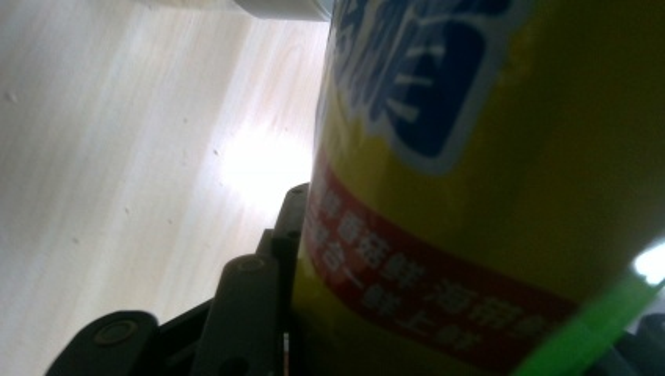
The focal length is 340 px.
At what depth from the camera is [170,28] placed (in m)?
0.19

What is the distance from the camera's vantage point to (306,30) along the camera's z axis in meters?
0.32

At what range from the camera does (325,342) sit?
0.07 meters

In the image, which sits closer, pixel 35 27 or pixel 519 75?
pixel 519 75

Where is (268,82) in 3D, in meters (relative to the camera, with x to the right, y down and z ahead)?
(-0.052, -0.090, 0.285)

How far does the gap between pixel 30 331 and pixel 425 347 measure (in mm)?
193

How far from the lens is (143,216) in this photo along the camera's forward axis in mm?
199

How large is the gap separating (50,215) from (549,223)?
0.19 metres

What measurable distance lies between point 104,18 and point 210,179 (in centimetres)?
11.6

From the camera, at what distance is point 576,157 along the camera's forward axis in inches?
1.71

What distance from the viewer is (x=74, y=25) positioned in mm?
146

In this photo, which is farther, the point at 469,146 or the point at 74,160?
the point at 74,160

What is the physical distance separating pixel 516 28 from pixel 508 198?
21 millimetres

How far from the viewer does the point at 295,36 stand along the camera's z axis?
306mm

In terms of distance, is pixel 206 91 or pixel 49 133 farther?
pixel 206 91

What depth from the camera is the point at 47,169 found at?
5.88 inches

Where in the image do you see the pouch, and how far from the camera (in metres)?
[485, 195], 0.047 metres

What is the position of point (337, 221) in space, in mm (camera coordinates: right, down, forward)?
(1, 6, 59)
